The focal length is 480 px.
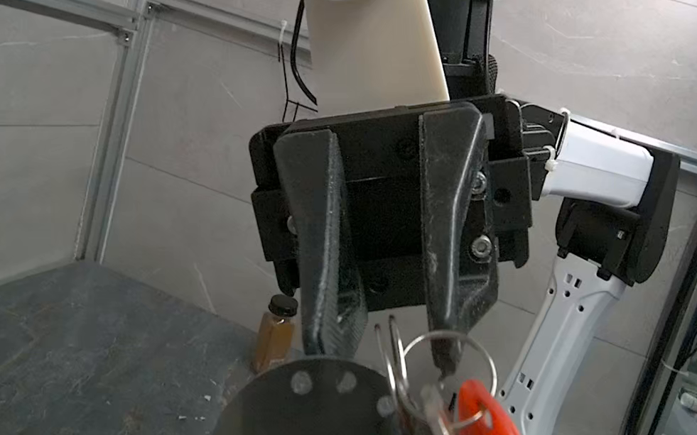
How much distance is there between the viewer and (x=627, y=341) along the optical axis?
28.58 inches

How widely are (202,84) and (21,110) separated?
264 mm

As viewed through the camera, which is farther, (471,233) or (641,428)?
(641,428)

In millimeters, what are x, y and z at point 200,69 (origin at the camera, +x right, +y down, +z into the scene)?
(-262, -255, 895)

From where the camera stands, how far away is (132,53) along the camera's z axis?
911mm

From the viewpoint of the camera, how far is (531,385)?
0.47 metres

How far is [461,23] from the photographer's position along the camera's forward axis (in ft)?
0.75

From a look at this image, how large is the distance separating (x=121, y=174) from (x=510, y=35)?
0.76m

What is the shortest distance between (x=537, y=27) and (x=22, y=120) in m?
0.81

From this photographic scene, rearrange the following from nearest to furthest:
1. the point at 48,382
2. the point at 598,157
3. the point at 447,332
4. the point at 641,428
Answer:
the point at 447,332
the point at 598,157
the point at 48,382
the point at 641,428

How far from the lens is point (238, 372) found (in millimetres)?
753

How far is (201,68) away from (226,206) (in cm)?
24.0

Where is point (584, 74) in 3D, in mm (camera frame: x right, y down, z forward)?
(371, -210, 690)

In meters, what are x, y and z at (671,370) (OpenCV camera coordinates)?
(0.499, 0.219, 0.693)

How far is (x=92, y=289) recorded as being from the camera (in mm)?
868

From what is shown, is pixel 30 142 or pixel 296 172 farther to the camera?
pixel 30 142

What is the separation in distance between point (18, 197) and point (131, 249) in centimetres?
21.0

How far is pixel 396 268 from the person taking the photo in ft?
0.57

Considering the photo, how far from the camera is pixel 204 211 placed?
94.0 centimetres

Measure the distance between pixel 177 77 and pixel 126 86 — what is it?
94 millimetres

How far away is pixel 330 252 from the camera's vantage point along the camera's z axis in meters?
0.12

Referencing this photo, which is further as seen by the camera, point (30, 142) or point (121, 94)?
point (121, 94)

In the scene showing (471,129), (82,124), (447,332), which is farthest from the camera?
(82,124)
